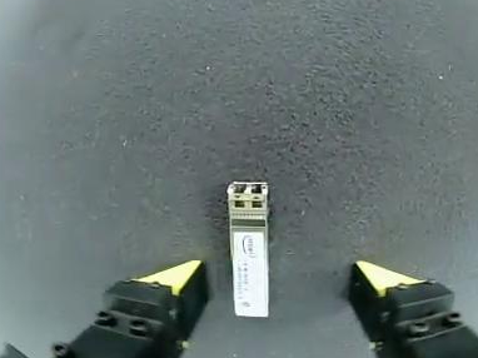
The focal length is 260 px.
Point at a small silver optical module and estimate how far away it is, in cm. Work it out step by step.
Pixel: (247, 197)
Opposite edges: (230, 249), (267, 249)
Apparent span = 267 − 230 = 37 px
Physical span ≈ 1.3 cm
Depth = focal length × physical span / apparent span = 260 × 1.3 / 37 = 9.1 cm
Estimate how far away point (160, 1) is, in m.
0.096
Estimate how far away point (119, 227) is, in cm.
9.9
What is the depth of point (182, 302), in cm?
7.6
